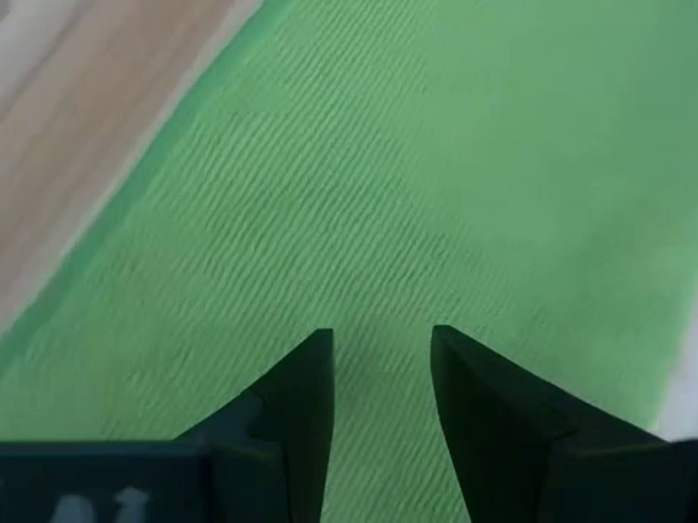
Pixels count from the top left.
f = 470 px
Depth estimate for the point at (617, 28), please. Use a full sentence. From where the picture was taken, the point at (617, 28) is about 6.6 in away.
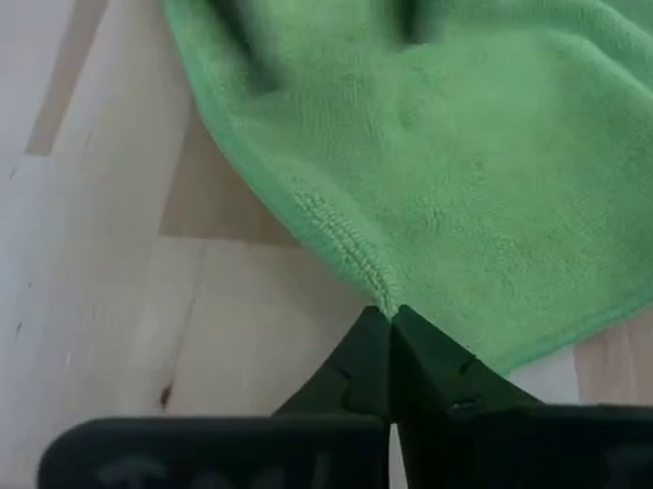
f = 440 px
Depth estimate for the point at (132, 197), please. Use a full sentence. From where the picture was taken, the point at (132, 197) is about 5.7 in away.
